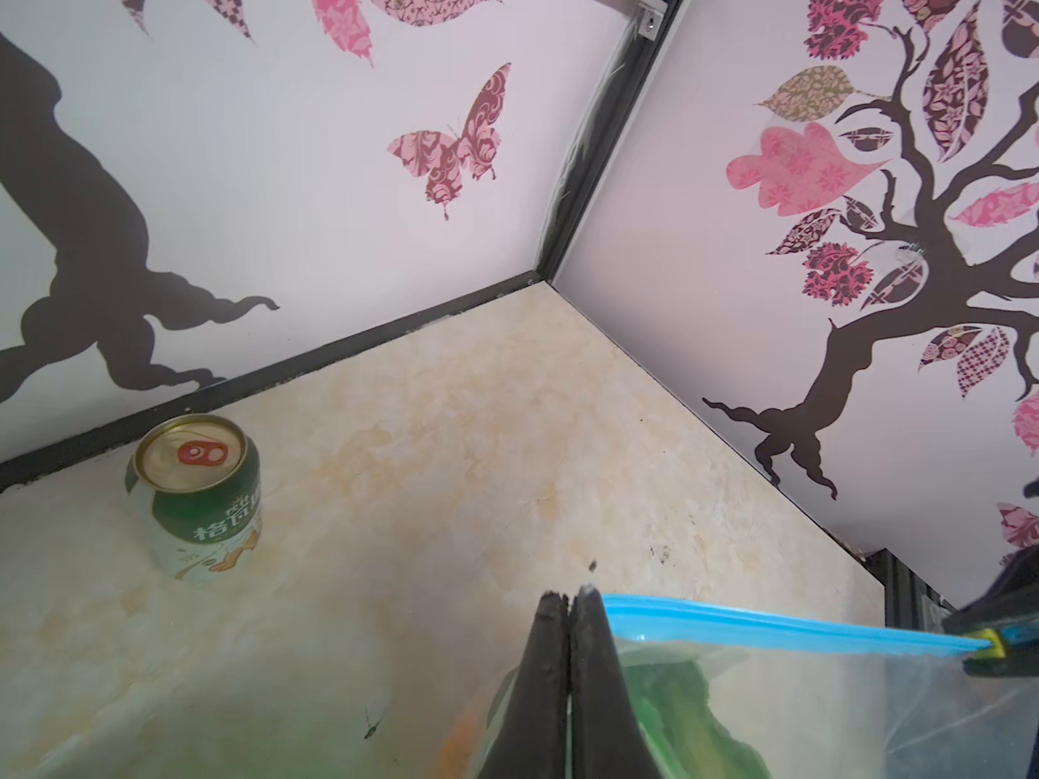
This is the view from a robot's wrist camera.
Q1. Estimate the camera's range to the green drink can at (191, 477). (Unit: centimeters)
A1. 25.9 cm

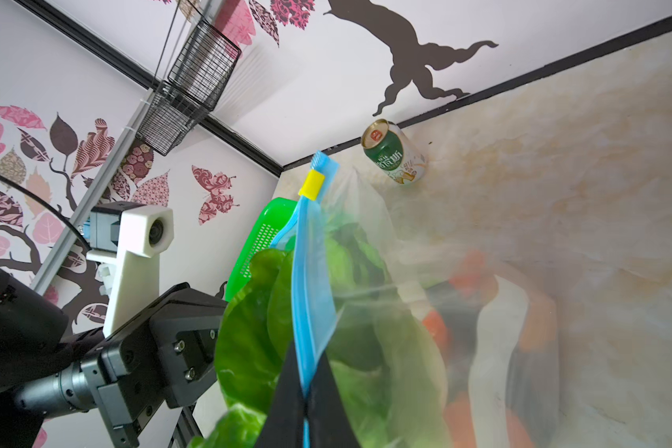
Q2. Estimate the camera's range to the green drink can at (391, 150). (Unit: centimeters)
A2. 42.2 cm

